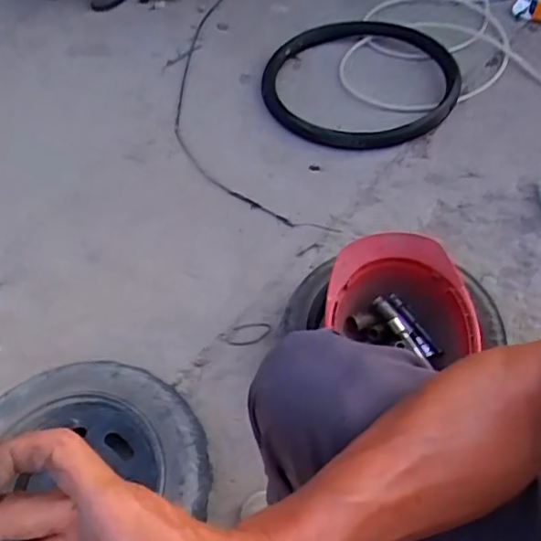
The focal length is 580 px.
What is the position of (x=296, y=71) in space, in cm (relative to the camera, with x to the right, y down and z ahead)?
(6.7, -51.1, 148.8)

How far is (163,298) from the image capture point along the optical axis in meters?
1.09

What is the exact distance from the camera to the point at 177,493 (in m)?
0.79

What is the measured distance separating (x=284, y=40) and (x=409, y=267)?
93.1 cm

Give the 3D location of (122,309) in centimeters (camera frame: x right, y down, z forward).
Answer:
(-27.1, 7.1, 106.4)

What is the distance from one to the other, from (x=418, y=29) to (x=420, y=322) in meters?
0.90

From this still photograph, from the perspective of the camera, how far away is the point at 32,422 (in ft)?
2.90

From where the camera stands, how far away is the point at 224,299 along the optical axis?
1.08 m

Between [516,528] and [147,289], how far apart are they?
0.81 metres

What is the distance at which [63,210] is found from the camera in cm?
133.3

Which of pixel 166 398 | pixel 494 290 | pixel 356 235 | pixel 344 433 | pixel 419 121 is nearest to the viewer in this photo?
pixel 344 433

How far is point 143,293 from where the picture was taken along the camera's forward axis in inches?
42.59

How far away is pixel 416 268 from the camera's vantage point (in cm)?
90.9

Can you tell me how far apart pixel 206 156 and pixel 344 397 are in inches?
36.01

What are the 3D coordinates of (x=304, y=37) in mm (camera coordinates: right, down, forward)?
(87, -592, 1469)

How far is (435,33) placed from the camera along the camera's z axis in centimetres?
147.2

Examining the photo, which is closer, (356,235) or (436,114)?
(356,235)

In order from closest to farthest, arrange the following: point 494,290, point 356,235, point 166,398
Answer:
point 166,398 < point 494,290 < point 356,235

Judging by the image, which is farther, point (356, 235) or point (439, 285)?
point (356, 235)

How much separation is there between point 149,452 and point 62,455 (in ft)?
2.02

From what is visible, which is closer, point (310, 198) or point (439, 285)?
point (439, 285)

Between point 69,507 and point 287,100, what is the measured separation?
4.412ft

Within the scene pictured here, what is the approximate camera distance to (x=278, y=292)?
109.0 cm
